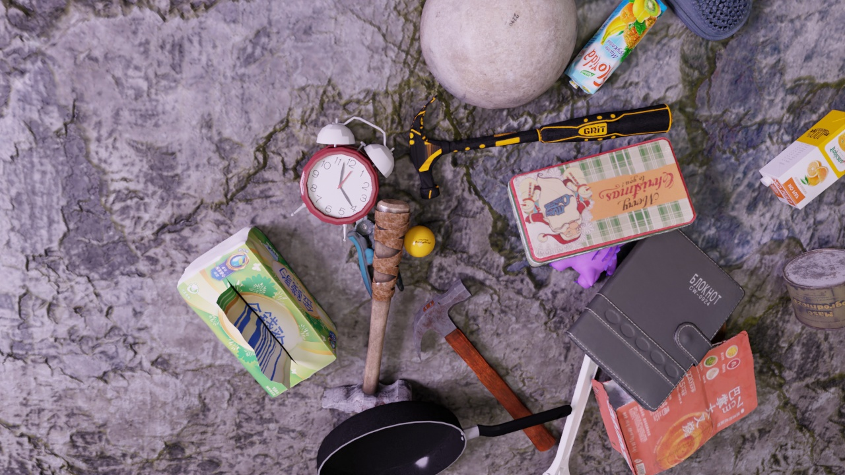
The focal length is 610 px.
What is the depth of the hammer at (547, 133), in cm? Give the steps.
Edges: (418, 176), (666, 105)
True size across the line of sight ~ 31.4 cm
Size in pixels = sqrt((666 - 418)**2 + (176 - 105)**2) = 258 px
Depth = focal length * true size / size in pixels = 610 * 31.4 / 258 = 74.2 cm
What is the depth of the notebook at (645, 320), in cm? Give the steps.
Edges: (710, 257), (606, 373)
True size across the line of sight ~ 20.3 cm
Size in pixels = sqrt((710 - 606)**2 + (373 - 257)**2) = 156 px
Depth = focal length * true size / size in pixels = 610 * 20.3 / 156 = 79.4 cm
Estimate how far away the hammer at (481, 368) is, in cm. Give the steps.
Edges: (450, 285), (546, 450)
True size across the line of sight ~ 27.0 cm
Size in pixels = sqrt((546 - 450)**2 + (450 - 285)**2) = 191 px
Depth = focal length * true size / size in pixels = 610 * 27.0 / 191 = 86.2 cm
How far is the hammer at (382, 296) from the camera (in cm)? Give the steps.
Edges: (378, 203), (378, 405)
True size across the line of sight ~ 26.0 cm
Size in pixels = 405 - 203 = 202 px
Depth = focal length * true size / size in pixels = 610 * 26.0 / 202 = 78.5 cm
